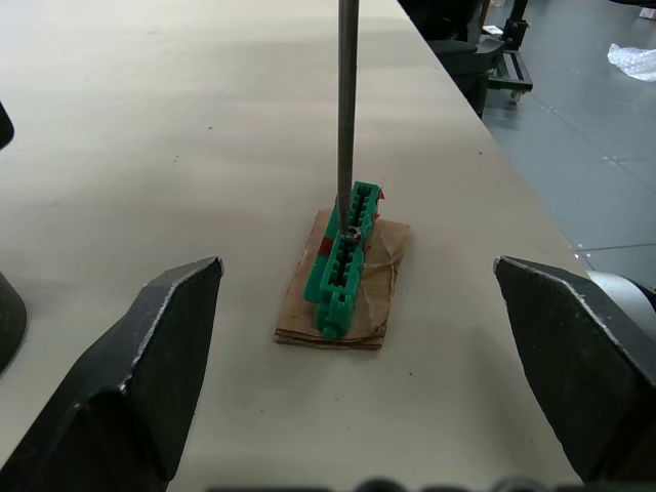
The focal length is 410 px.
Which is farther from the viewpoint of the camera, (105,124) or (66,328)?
(105,124)

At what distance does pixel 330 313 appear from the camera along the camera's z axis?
3.74 inches

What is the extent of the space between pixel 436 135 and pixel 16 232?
164 millimetres

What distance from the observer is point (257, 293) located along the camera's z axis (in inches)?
4.48

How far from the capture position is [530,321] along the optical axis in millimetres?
84

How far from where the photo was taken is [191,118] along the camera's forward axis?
191 millimetres

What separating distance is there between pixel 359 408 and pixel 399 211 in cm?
7.1

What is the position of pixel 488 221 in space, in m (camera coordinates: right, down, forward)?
(0.054, -0.007, 0.135)

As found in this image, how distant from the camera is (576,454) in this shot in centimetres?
6.7

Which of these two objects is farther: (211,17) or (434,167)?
(211,17)

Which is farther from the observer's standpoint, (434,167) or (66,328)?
(434,167)

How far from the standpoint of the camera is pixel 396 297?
0.369 ft

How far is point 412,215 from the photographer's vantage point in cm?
13.8

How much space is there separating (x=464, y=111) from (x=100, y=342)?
187 mm

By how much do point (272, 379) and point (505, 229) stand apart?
89 millimetres

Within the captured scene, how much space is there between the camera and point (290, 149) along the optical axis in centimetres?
16.9

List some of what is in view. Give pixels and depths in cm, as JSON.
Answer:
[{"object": "green strip", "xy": [343, 260], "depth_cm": 10.5}]

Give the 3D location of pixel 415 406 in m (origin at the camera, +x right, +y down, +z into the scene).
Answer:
(0.020, 0.036, 0.090)
